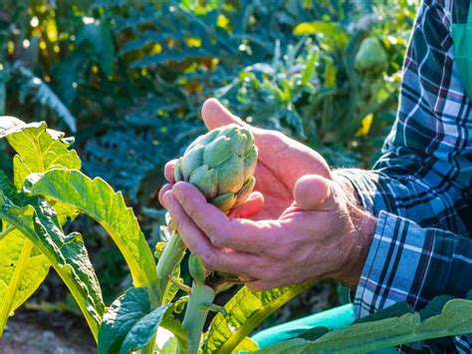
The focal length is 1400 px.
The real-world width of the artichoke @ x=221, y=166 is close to 6.5 cm.
